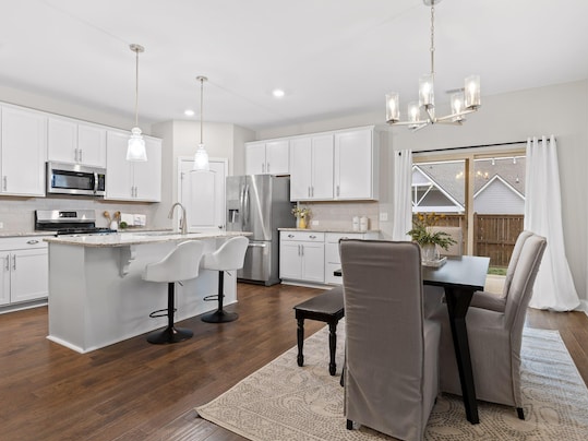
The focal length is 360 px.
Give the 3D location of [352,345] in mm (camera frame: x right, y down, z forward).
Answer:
(296, 626, 1800)

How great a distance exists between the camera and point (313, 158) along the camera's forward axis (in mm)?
5641

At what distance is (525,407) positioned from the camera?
81.0 inches

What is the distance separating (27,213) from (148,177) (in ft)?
5.59

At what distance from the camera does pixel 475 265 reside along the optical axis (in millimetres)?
2612

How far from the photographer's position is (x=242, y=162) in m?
6.39

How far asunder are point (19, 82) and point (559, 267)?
22.0 ft

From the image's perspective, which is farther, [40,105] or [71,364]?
[40,105]

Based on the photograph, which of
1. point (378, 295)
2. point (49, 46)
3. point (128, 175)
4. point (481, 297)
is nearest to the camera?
point (378, 295)

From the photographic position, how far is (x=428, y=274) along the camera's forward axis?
2184 millimetres

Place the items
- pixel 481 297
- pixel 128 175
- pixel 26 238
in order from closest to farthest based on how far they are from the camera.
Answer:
1. pixel 481 297
2. pixel 26 238
3. pixel 128 175

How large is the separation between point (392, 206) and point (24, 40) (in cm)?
465

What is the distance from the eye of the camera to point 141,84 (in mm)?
4324

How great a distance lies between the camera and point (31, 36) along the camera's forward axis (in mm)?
3160

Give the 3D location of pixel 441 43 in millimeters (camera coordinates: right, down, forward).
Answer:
(1347, -1621, 3239)

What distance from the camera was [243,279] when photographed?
19.1ft

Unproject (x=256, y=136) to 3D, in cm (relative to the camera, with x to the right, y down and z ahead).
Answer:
(-69, -155, 664)

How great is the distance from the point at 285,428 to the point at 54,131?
469cm

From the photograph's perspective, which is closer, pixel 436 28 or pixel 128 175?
pixel 436 28

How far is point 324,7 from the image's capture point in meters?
2.73

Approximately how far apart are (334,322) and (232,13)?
247 cm

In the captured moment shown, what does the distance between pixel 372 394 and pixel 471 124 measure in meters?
4.15
